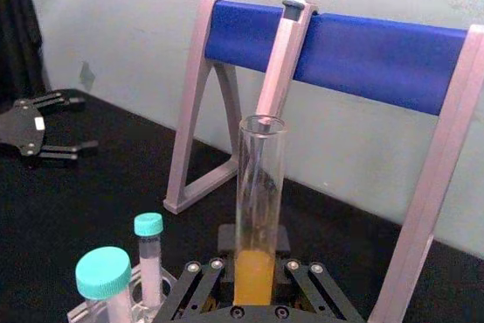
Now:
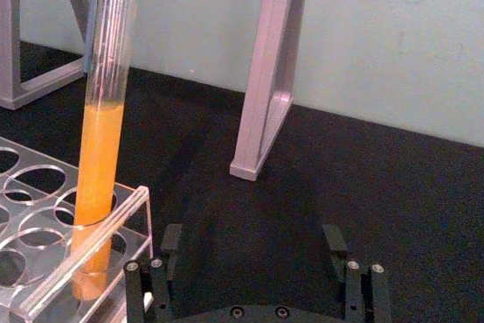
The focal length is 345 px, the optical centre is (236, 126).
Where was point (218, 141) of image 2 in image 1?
[353, 280]
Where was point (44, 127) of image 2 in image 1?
[199, 237]
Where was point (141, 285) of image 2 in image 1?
on the gripper
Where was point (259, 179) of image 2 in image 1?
out of view
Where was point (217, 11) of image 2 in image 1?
[358, 138]
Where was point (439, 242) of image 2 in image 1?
out of view
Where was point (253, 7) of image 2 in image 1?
[397, 140]
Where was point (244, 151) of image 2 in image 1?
[384, 311]
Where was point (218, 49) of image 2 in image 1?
[356, 171]
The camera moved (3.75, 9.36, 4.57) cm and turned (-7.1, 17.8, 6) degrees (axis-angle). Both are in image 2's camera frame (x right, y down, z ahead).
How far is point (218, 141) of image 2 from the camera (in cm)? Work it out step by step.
Same point in image 1: (353, 280)
Lens distortion: small
Corrected for the turn = (353, 280) rotated by (7.1, -17.8, -6) degrees = (251, 218)
Disparity in y = 218 - 141 = 77 px
Pixels from centre = 218 - 126 = 92 px
Depth = (focal length * move down - pixels from centre * move ahead) / disparity = (345 * 9.36 - 92 * 4.57) / 77 = (3229.2 - 420.44) / 77 = 2808.76 / 77 = 36.5 cm
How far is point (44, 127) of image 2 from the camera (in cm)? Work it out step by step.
Same point in image 1: (199, 237)
Lens distortion: small
Corrected for the turn = (199, 237) rotated by (7.1, -17.8, -6) degrees = (97, 207)
Disparity in y = 207 - 127 = 80 px
Pixels from centre = 207 - 126 = 81 px
Depth = (focal length * move down - pixels from centre * move ahead) / disparity = (345 * 9.36 - 81 * 4.57) / 80 = (3229.2 - 370.17) / 80 = 2859.03 / 80 = 35.7 cm
